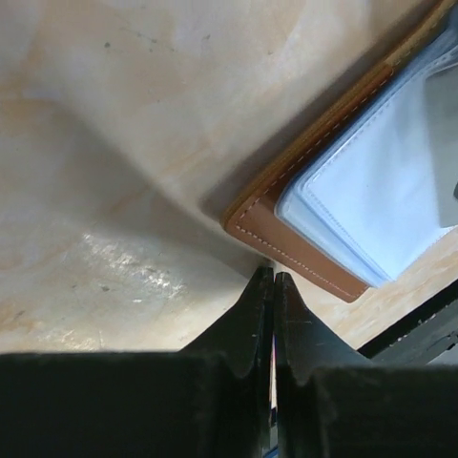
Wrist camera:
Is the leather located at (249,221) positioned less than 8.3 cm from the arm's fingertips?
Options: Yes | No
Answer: Yes
